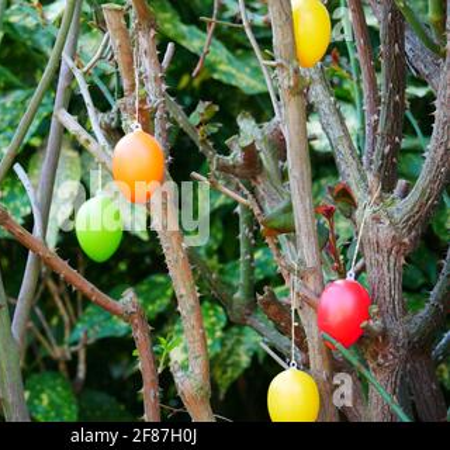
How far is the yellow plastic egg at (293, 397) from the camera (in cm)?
149.9
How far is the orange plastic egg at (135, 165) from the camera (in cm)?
150.9
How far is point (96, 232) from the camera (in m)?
1.621
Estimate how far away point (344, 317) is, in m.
1.494
